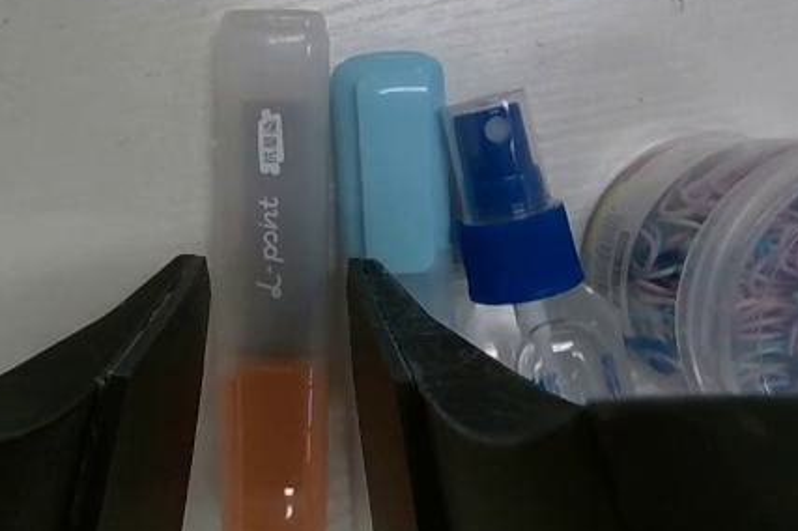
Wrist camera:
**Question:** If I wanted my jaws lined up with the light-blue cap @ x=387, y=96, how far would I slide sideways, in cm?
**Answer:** Something like 2.3 centimetres to the right.

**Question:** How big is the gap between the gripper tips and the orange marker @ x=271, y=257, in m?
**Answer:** It's 0.003 metres.

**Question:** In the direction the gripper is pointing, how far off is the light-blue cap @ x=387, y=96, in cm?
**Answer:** 2.5 centimetres along the approach axis.

